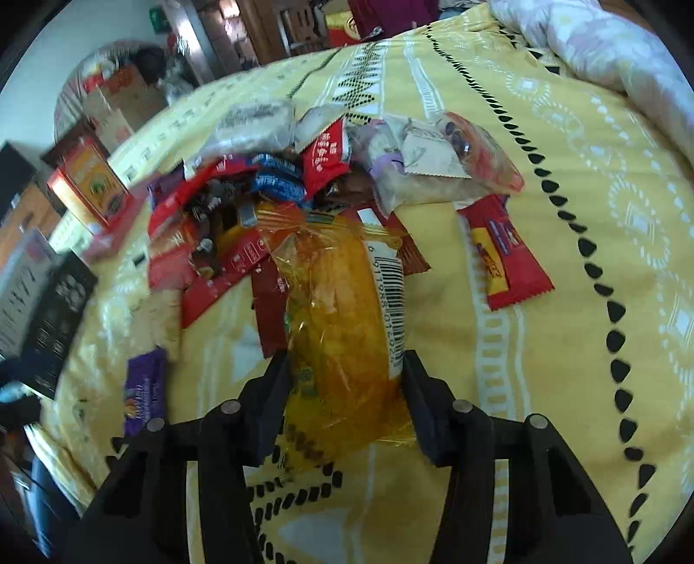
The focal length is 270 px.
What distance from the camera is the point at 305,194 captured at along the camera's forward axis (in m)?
0.188

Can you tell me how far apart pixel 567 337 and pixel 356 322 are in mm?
117

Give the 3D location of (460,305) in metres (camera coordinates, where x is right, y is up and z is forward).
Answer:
(0.060, -0.008, 0.132)

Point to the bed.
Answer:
[564, 182]

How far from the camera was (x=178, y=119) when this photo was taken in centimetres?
58.2

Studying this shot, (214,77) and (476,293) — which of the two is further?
(214,77)

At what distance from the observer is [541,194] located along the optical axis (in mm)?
159

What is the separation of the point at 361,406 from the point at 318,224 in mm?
75

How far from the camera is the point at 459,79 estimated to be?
0.999 ft

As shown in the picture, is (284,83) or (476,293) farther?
(284,83)

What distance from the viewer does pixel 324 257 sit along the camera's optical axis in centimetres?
10.2

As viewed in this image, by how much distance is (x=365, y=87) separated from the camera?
342mm

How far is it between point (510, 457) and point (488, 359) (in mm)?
60

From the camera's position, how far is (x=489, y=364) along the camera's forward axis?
0.370 feet

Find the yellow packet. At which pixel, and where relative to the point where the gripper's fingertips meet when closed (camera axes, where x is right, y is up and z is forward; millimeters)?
[347, 313], offset (-1, 28, -31)

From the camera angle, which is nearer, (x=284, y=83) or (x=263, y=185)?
(x=263, y=185)

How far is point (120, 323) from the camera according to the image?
0.191m

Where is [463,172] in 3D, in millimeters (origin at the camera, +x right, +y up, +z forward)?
(78, 77, 153)

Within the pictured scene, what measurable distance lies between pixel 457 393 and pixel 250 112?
0.933 feet
